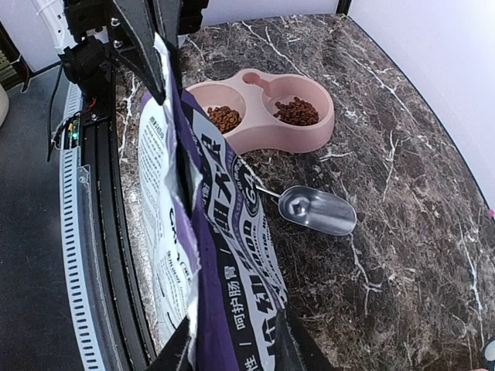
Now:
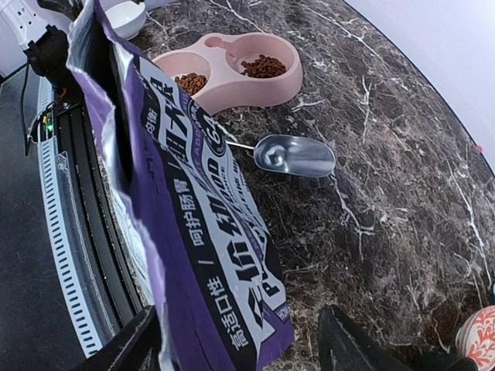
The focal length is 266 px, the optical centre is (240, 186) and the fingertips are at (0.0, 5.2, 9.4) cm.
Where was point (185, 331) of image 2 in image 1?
out of view
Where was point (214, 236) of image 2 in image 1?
[253, 317]
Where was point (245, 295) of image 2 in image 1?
[272, 367]
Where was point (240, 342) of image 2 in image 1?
out of view
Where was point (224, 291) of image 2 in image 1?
[257, 368]
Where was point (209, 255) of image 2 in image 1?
[248, 337]
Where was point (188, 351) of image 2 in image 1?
out of view
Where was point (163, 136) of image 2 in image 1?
[212, 208]
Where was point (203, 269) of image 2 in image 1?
[243, 350]
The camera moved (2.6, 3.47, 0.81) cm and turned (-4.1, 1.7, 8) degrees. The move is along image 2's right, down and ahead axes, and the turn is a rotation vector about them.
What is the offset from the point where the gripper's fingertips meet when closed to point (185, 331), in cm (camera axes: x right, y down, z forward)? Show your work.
Match in image 1: out of view, so can't triangulate
Depth by eye ≈ 8.2 cm
Right of the camera ≈ -1.9 cm
Down from the camera ≈ 5.1 cm
From the fingertips = (right, down, depth) - fingertips = (-1.9, 5.1, 8.2) - (0.0, 5.2, 9.4) = (-1.9, -0.1, -1.2) cm
Between the fingers? yes
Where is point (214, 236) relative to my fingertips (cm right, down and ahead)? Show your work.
Match in image 1: (253, 317)
Lens distortion: too large to triangulate
Depth by eye ≈ 13.4 cm
Right of the camera = (x - centre x) × depth / focal length = (214 - 240) × 13.4 / 266 = -1.3 cm
Down from the camera = (y - centre y) × depth / focal length = (236 - 186) × 13.4 / 266 = 2.5 cm
From the fingertips = (right, down, depth) - fingertips = (-1.3, 2.5, 13.4) - (0.0, 5.2, 9.4) = (-1.3, -2.7, 4.0) cm
Between the fingers? no
